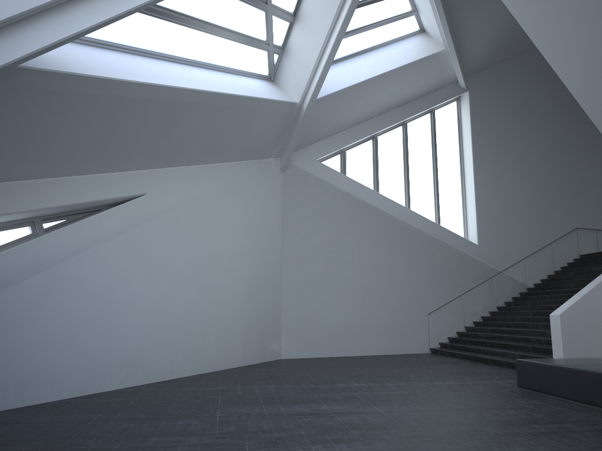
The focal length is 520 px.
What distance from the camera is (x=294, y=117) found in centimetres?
1467

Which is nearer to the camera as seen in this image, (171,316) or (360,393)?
(360,393)

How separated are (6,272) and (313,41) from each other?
8.97 m

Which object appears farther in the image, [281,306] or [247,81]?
[281,306]

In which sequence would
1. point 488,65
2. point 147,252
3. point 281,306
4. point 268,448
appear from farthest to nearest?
point 488,65 → point 281,306 → point 147,252 → point 268,448

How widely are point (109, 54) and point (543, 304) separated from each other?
14.4 m

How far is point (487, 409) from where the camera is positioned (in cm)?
709

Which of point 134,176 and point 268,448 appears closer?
point 268,448

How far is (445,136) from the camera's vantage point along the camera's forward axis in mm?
19668

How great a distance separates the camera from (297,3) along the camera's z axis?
41.8 ft

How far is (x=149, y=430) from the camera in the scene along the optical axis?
19.3 feet

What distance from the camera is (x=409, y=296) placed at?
56.3 ft

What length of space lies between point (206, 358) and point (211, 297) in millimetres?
1364

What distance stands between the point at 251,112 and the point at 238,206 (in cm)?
245

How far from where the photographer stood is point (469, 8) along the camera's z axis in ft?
52.4

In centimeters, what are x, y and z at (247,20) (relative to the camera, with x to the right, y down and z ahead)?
(-119, -461, 1170)

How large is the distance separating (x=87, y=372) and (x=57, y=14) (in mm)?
5429

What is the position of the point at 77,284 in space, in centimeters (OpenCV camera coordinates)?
(-361, 96, 844)

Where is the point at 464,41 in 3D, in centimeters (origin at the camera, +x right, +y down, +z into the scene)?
(544, -615, 1739)

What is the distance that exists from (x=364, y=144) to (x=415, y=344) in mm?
6967

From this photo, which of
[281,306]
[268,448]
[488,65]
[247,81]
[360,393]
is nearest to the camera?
[268,448]

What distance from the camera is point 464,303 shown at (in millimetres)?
18040

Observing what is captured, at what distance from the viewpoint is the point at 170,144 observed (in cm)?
1060
